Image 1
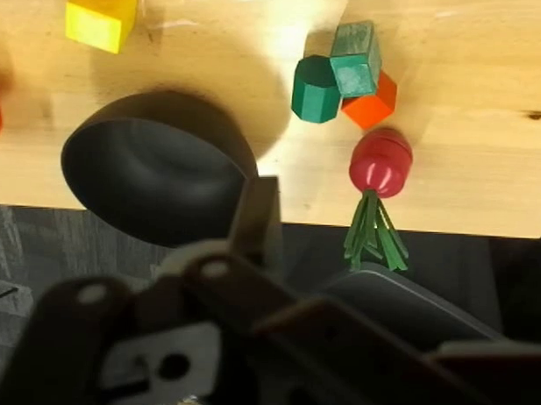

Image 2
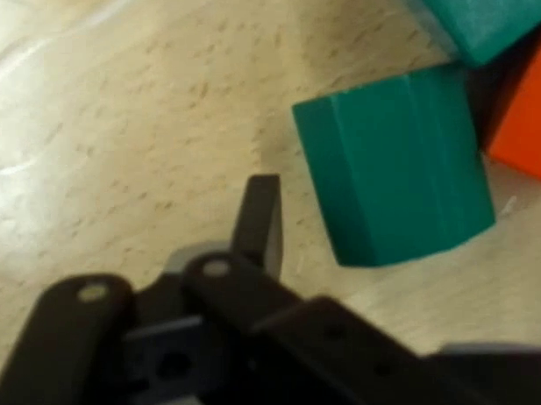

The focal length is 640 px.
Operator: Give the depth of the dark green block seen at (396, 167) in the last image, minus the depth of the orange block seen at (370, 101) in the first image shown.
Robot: -0.342 m
